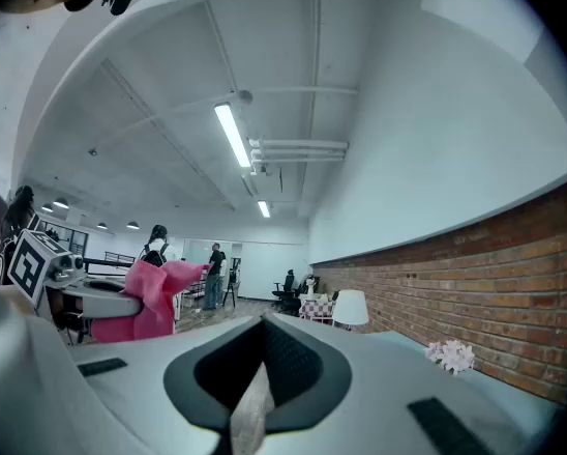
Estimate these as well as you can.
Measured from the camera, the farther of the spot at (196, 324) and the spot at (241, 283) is the spot at (241, 283).
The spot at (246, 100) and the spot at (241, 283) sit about 471cm from each other.
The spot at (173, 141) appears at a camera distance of 218cm.
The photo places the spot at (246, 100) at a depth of 128cm.
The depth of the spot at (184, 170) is 307cm.
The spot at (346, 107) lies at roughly 162cm from the camera.
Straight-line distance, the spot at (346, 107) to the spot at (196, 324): 419cm.
